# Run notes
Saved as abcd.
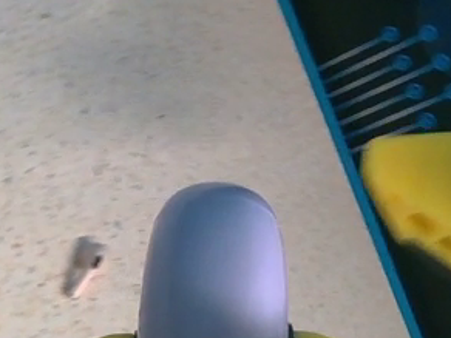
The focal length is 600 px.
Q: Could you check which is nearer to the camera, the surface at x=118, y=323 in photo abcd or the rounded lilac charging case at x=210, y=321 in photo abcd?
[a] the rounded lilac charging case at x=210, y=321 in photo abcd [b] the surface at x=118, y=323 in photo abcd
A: [a]
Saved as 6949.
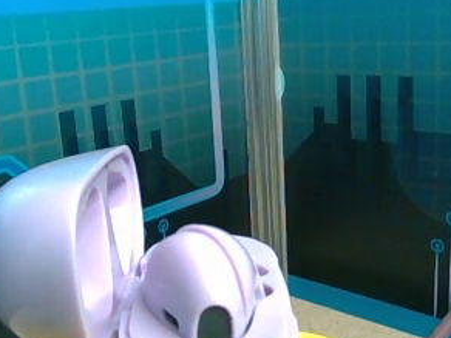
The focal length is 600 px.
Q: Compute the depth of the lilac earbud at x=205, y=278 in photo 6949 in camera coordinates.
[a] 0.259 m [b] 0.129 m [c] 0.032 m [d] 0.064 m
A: [d]
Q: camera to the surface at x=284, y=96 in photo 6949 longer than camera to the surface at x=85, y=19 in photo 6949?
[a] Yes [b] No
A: [a]
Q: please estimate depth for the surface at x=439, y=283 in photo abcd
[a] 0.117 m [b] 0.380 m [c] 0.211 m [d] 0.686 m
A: [d]
